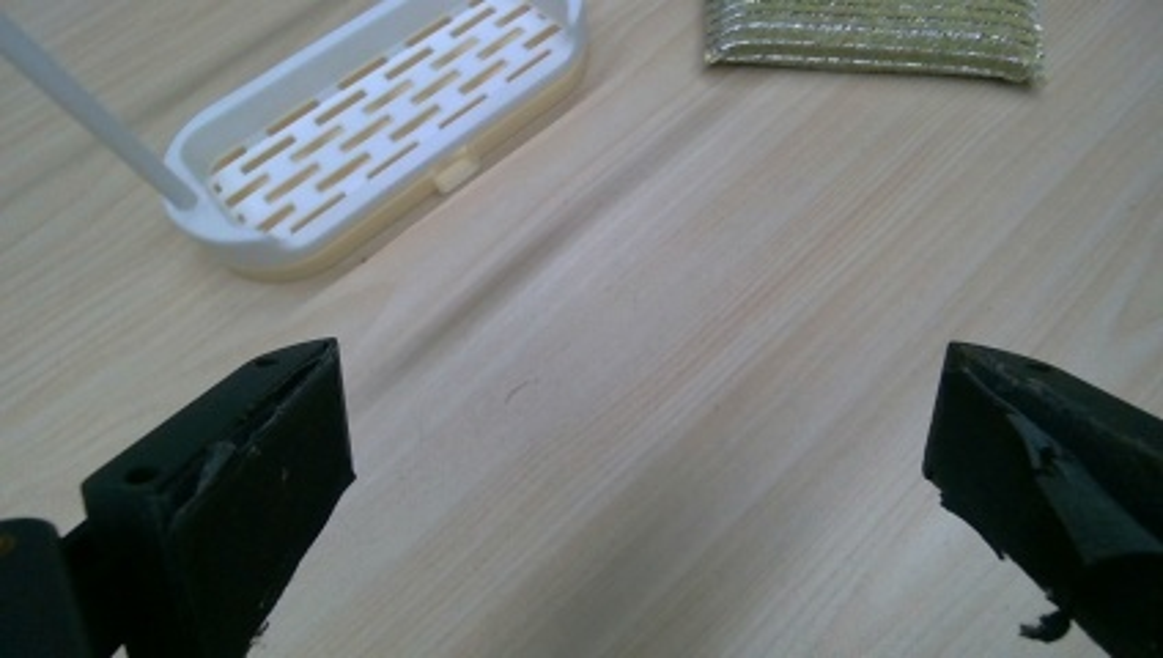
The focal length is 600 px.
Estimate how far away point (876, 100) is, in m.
0.225
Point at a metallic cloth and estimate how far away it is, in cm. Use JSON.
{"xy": [947, 37], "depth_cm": 22.3}
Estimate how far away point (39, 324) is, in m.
0.209
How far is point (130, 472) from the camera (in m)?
0.058
